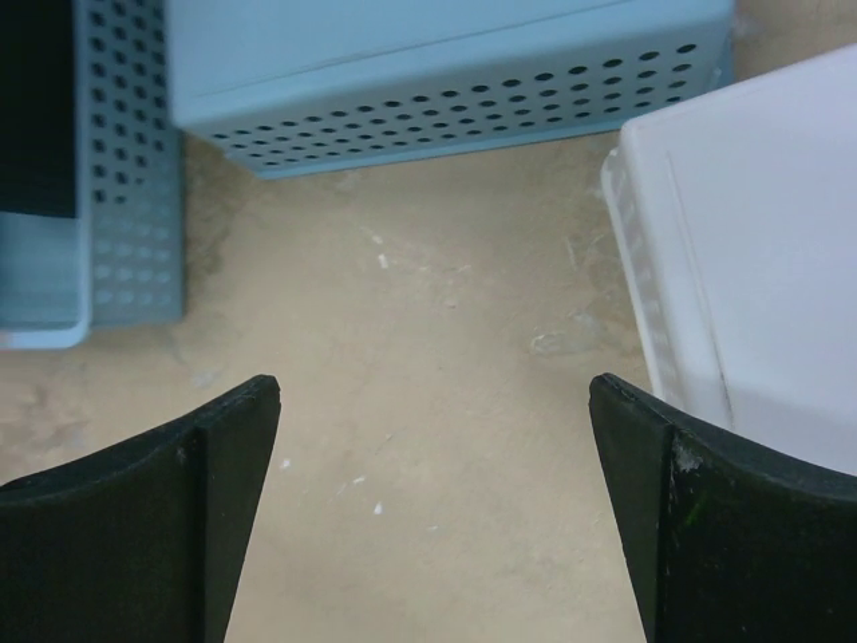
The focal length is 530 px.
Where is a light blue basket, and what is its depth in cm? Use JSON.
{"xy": [301, 87], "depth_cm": 25.0}
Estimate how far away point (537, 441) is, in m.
0.303
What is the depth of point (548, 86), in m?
0.244
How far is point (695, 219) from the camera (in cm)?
20.0
